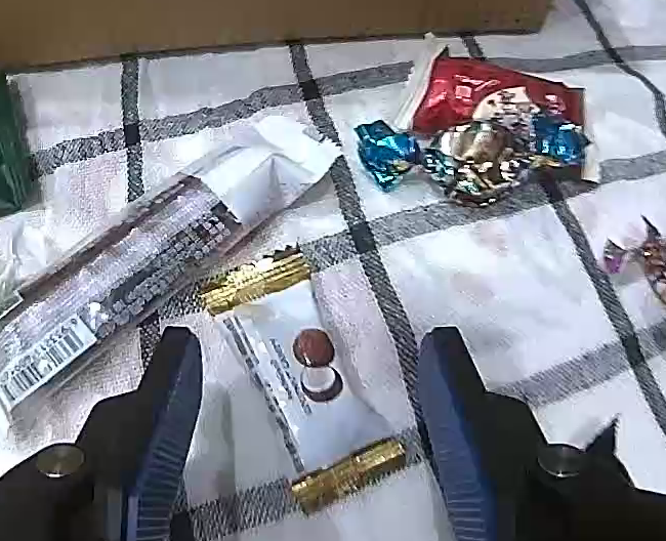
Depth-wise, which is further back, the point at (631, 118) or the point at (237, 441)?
The point at (631, 118)

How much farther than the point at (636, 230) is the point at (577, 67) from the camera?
1.2 inches

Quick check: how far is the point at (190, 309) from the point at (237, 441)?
1.4 inches

